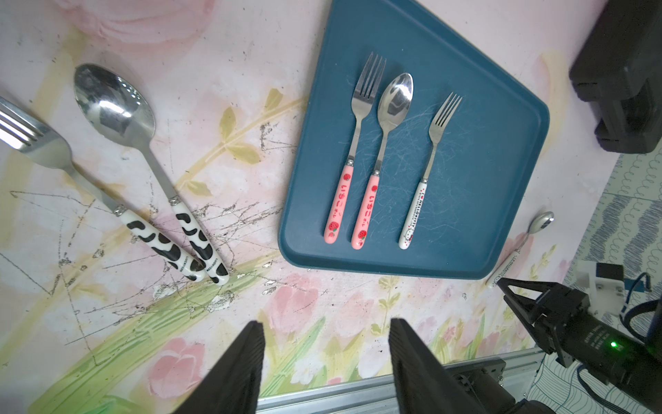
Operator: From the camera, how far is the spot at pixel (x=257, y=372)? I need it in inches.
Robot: 3.5
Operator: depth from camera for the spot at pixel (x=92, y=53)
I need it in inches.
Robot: 6.3
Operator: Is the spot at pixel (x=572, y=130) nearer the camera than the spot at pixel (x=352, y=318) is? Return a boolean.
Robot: false
